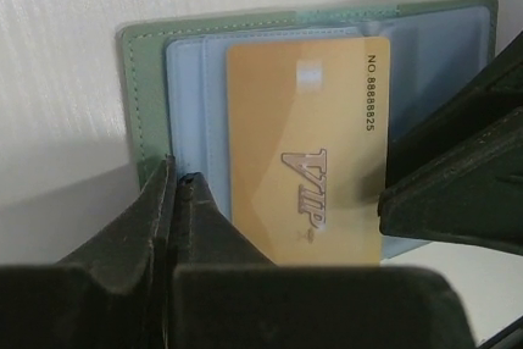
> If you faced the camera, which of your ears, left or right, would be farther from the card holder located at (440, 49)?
right
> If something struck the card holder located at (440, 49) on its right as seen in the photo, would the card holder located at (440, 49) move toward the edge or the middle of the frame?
the middle
